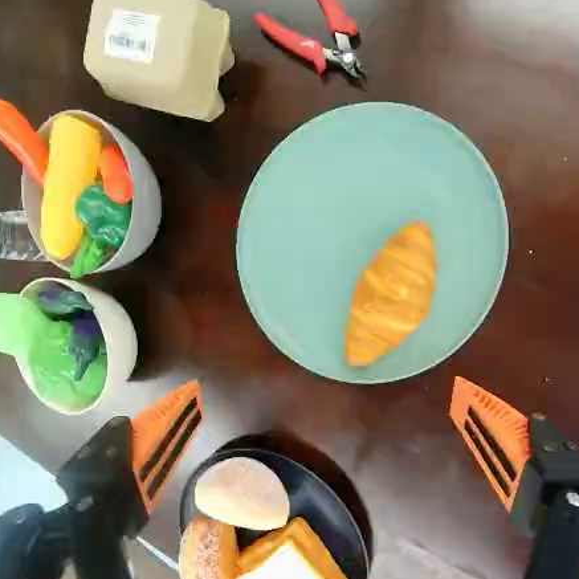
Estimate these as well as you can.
Operator: How far would I have to move to get from the beige carton to the golden croissant in a straight line?
1: 130 mm
2: 197 mm
3: 452 mm
4: 299 mm
Robot: 4
Operator: How far would I have to move to get from the speckled roll to the bun in a straight line?
1: 122 mm
2: 73 mm
3: 26 mm
4: 44 mm
Robot: 1
Operator: How far would I have to move to get from the round blue-green plate located at (308, 213) to the black plate located at (354, 535) in a straight line?
1: 705 mm
2: 356 mm
3: 2757 mm
4: 1394 mm
Robot: 2
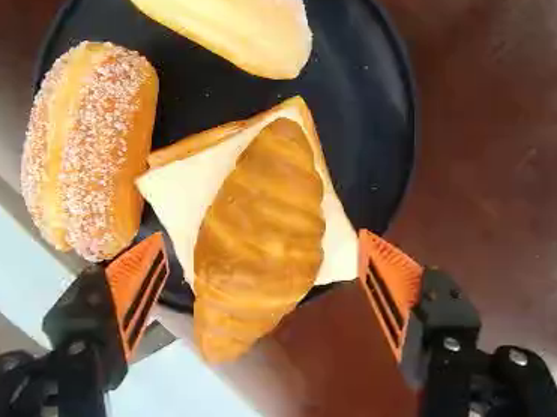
Operator: How far would I have to move to get from the long sugary bun to the croissant in a straight line?
1: 215 mm
2: 895 mm
3: 106 mm
4: 439 mm
Robot: 3
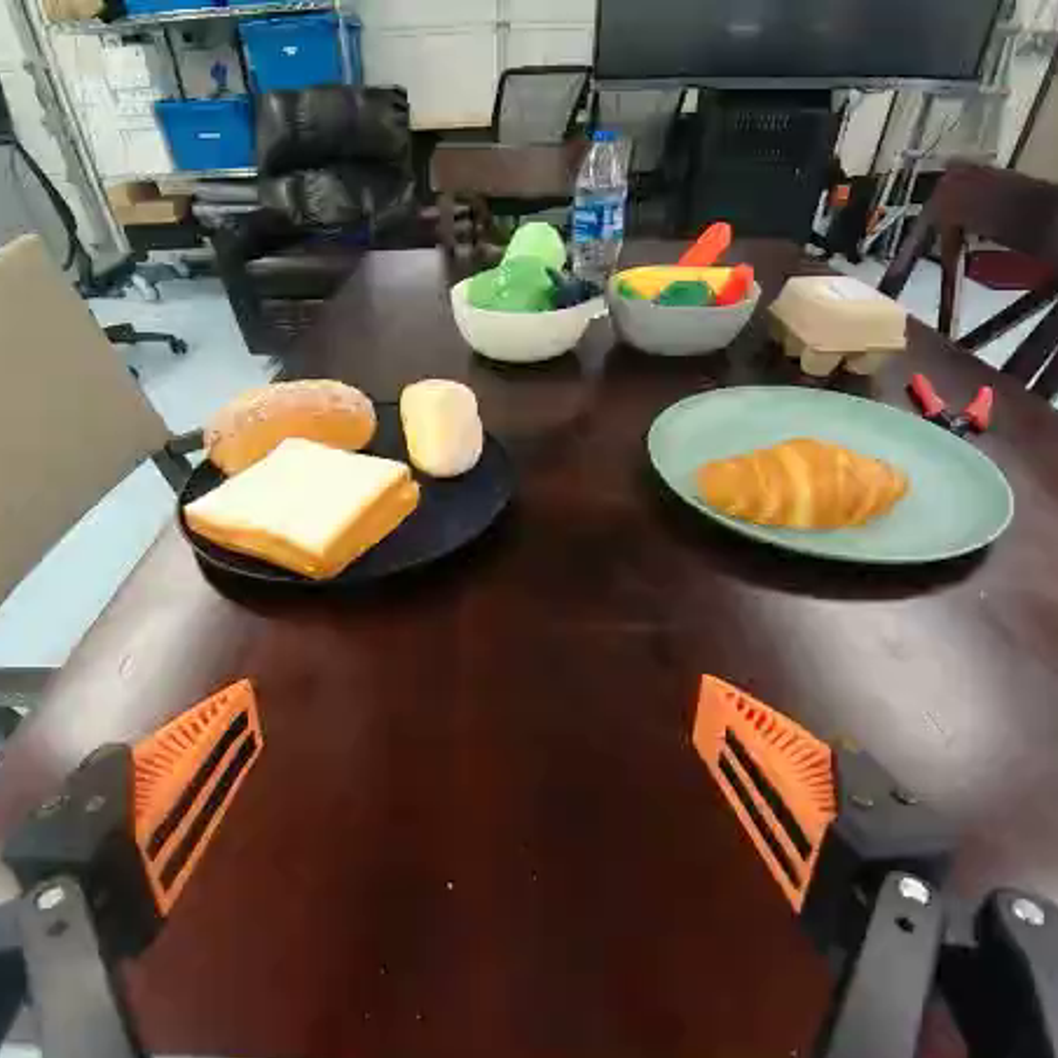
Operator: How far would I have to move to get from the white bowl located at (527, 331) to the sandwich in a straight line?
1: 358 mm
2: 1632 mm
3: 764 mm
4: 3487 mm
Robot: 1
